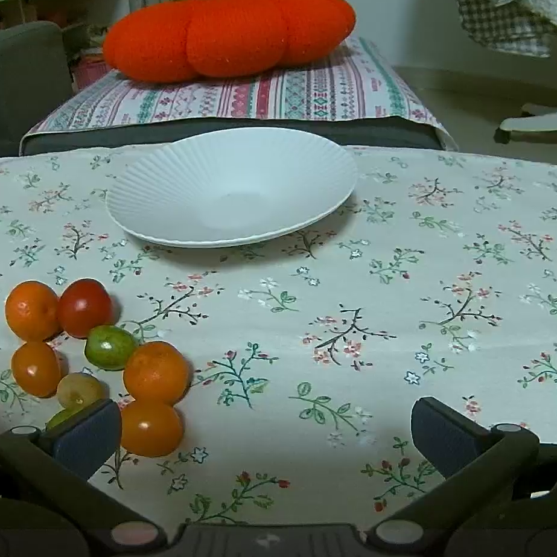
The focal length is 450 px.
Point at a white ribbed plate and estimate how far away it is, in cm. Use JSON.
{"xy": [224, 187], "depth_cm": 42.0}
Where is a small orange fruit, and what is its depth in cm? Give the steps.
Position in the image: (157, 370)
Opposite edges: (124, 366), (190, 376)
Size in pixels = √((190 - 124)² + (376 - 366)²) = 67 px
Real size ≈ 3.7 cm
Distance from the camera = focal length × real size / size in pixels = 450 × 3.7 / 67 = 24.9 cm
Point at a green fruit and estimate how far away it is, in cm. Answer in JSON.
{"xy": [110, 346], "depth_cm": 25.7}
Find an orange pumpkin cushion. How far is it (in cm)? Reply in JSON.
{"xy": [234, 32], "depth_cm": 46.6}
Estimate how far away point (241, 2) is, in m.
0.478
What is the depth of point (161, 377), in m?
0.234
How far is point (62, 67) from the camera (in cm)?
66.6
